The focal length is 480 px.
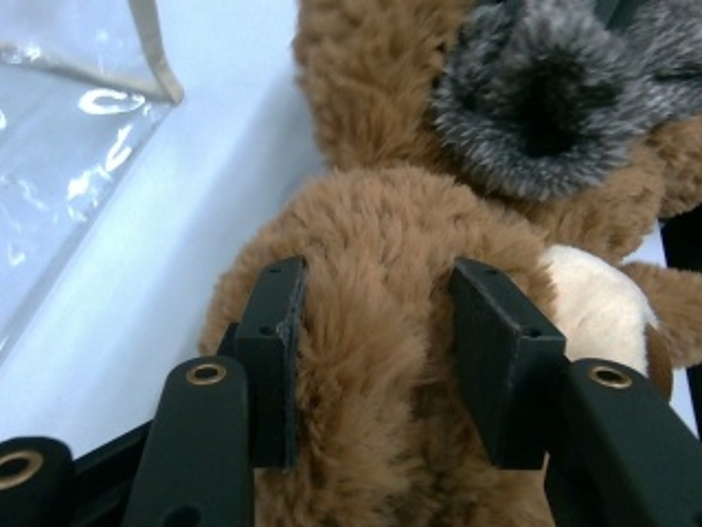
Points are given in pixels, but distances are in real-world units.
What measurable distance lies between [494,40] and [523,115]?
26mm

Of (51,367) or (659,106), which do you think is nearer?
(659,106)

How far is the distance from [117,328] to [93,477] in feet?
0.516

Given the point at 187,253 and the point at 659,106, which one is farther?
the point at 187,253

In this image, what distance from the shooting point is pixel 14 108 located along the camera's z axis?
0.253 m

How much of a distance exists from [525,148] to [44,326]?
0.666 ft

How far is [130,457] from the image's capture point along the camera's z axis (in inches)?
2.57

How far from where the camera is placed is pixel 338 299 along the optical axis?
9.5cm

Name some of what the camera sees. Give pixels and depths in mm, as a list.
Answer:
- brown plush teddy bear (387, 253): 109 mm

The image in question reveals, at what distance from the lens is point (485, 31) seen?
0.512 feet

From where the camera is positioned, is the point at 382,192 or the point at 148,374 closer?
the point at 382,192

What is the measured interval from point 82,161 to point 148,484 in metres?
0.241

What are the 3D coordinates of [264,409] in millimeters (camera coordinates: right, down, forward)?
(-14, 24, 76)

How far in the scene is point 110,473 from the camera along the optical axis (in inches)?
2.47

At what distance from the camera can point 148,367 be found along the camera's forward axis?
0.196 m

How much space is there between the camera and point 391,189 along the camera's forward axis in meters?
0.135

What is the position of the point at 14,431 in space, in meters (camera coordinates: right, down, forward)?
(-0.128, 0.064, 0.175)

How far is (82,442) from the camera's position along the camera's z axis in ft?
0.582
